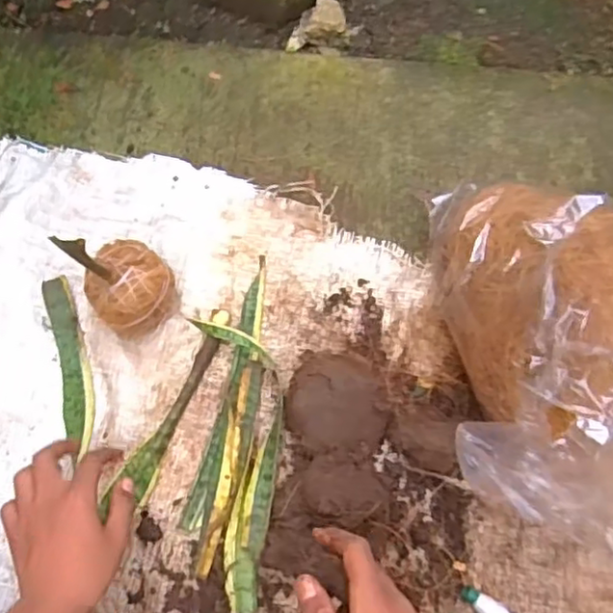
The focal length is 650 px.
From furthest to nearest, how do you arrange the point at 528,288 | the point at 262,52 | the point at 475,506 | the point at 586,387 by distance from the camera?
1. the point at 262,52
2. the point at 475,506
3. the point at 528,288
4. the point at 586,387

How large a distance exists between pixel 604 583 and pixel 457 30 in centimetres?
68.9

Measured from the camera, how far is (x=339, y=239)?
738 millimetres

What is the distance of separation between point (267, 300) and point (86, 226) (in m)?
0.224

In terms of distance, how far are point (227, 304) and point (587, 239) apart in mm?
354

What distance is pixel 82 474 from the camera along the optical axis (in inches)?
21.24

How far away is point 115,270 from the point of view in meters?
0.612

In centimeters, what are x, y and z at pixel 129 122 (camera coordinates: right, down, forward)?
(-22.0, -22.8, 78.2)

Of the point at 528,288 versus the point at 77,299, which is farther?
the point at 77,299

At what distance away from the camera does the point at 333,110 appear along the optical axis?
802 millimetres

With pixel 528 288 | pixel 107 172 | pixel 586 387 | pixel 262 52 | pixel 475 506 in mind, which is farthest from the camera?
pixel 262 52

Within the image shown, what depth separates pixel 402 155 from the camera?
0.784 metres

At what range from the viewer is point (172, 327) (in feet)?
2.283

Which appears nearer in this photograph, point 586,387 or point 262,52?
point 586,387

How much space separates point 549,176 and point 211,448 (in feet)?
1.649

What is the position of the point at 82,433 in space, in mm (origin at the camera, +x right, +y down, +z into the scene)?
(-225, 127, 639)

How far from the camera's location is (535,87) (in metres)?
0.822

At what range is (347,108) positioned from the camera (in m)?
0.803

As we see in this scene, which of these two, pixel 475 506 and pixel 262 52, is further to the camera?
pixel 262 52

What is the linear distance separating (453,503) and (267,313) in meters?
0.263

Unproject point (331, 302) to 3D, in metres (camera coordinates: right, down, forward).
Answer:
(0.026, -0.005, 0.713)

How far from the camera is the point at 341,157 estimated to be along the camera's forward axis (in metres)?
0.779

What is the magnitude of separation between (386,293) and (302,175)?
17.4 cm
